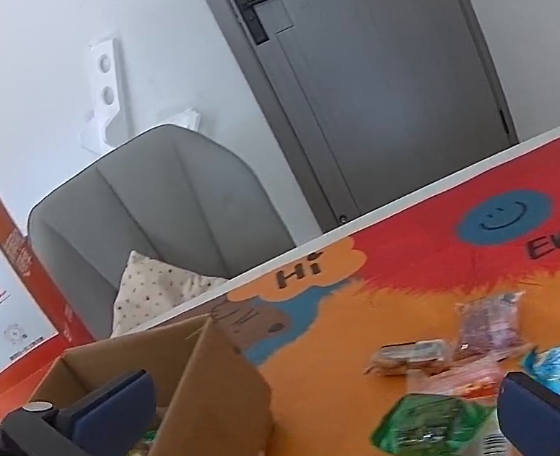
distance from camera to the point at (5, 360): 0.5 m.
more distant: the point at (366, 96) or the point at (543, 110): The point at (366, 96).
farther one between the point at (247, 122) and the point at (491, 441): The point at (247, 122).
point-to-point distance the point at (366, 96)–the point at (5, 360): 1.7 m.
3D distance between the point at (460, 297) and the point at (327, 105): 1.6 m.
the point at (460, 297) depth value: 0.4 m.
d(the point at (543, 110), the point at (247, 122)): 1.1 m.
